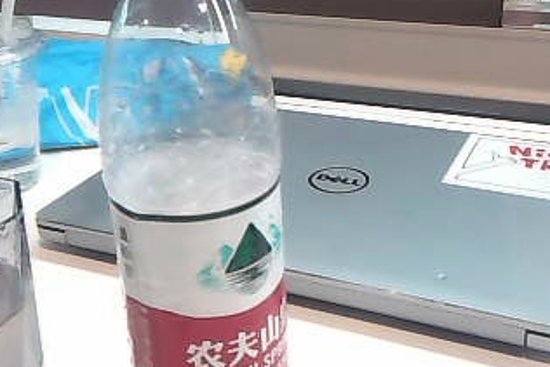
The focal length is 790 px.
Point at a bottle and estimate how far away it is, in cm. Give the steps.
Location: (190, 140)
Edge pixels: (109, 191), (277, 184)
Span in pixels = sqrt((277 - 109)^2 + (191 - 184)^2) = 168 px
Real span: about 5.7 cm
Distance from the camera = focal length * real span / span in pixels = 790 * 5.7 / 168 = 26.8 cm
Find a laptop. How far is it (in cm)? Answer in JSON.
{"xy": [462, 232], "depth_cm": 44.6}
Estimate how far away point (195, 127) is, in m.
0.25
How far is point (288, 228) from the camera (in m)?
0.46
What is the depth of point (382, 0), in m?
0.79
